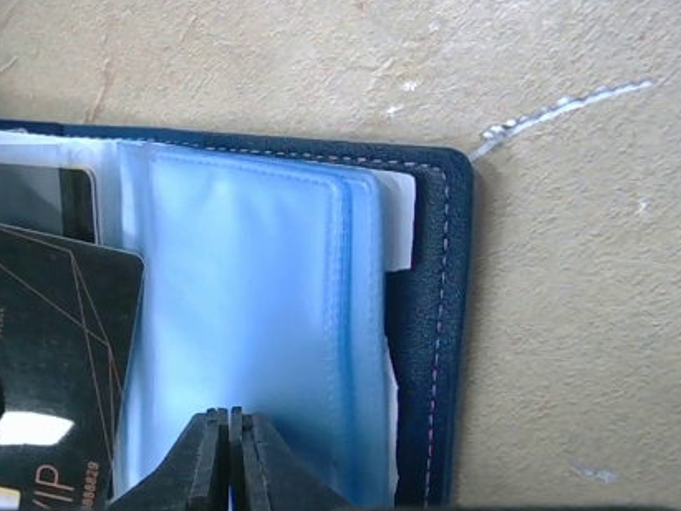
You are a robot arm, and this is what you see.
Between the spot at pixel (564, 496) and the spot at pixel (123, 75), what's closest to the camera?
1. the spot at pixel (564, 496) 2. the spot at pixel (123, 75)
1

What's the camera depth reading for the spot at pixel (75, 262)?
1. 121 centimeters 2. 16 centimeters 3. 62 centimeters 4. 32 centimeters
2

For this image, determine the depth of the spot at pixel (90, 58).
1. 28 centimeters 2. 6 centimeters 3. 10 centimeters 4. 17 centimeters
4

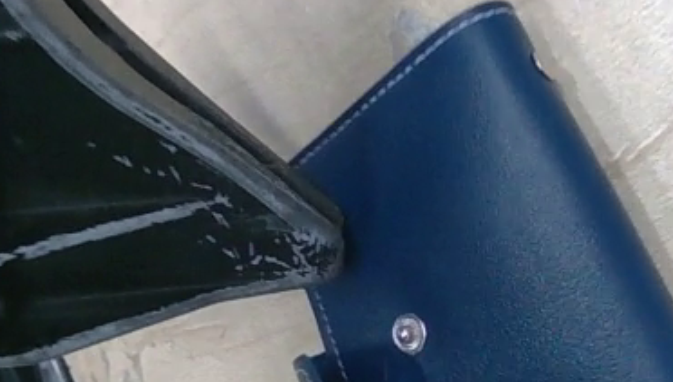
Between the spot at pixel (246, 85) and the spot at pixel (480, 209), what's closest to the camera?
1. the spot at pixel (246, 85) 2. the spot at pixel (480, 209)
2

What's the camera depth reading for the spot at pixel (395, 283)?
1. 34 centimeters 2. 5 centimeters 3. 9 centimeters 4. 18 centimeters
4

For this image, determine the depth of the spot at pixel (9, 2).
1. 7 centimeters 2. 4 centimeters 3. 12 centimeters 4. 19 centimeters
3

